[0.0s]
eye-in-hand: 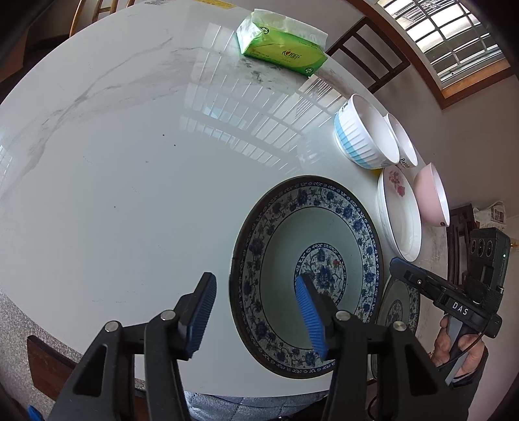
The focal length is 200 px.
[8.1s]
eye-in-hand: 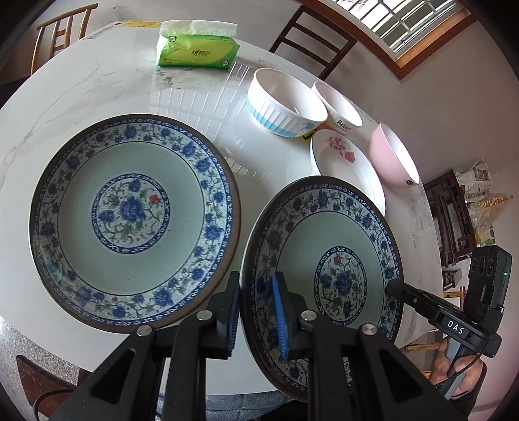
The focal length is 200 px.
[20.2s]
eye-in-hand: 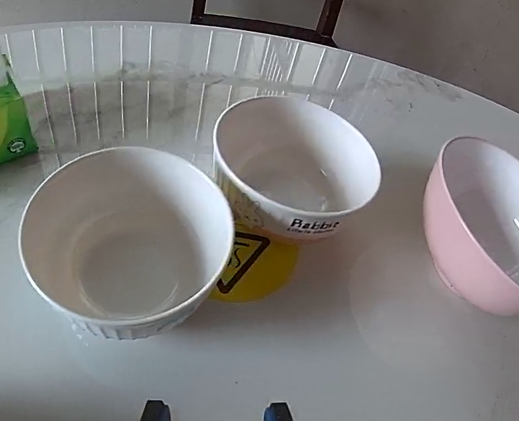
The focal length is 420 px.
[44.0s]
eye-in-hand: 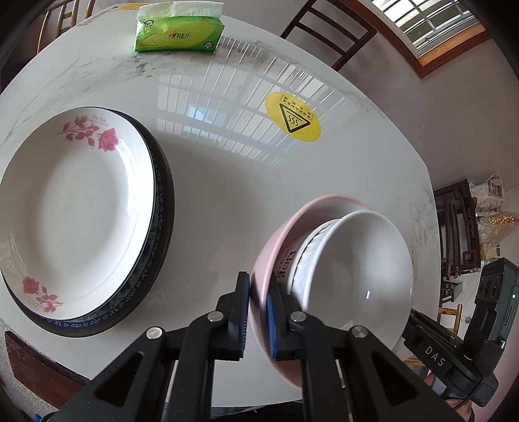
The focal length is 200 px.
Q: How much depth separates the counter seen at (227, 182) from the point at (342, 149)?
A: 102 millimetres
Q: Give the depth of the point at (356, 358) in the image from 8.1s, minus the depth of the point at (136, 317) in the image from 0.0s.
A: -55 millimetres
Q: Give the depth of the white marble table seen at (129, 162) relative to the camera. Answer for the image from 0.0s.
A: 134 millimetres
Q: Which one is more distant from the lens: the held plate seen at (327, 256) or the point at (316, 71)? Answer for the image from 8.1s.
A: The point at (316, 71)
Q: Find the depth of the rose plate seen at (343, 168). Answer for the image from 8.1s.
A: 312 millimetres
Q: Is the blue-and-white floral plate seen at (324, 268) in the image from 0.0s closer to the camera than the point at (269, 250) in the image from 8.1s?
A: No
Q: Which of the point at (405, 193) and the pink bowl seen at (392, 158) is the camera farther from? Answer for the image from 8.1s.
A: The point at (405, 193)
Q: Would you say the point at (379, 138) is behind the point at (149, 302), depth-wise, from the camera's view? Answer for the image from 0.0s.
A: Yes
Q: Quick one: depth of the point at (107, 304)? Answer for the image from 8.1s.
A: 107 millimetres
